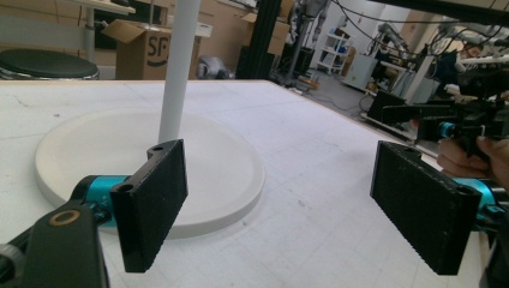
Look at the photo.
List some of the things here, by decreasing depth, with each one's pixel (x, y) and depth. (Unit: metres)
- cardboard box: [352, 52]; 5.113 m
- cardboard box: [142, 53]; 1.614 m
- black round stool: [15, 64]; 0.880 m
- white round base stand: [226, 175]; 0.260 m

